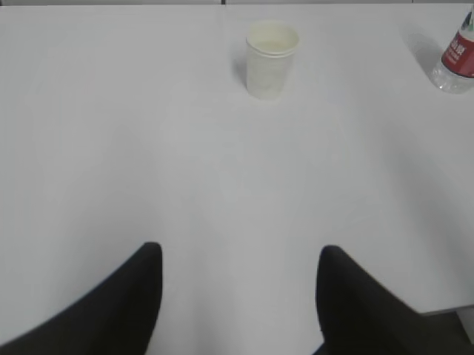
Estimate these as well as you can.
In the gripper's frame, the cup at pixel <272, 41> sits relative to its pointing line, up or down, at five centimetres up.
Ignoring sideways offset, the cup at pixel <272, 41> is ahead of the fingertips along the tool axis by forty-three centimetres.
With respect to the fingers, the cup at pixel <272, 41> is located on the right.
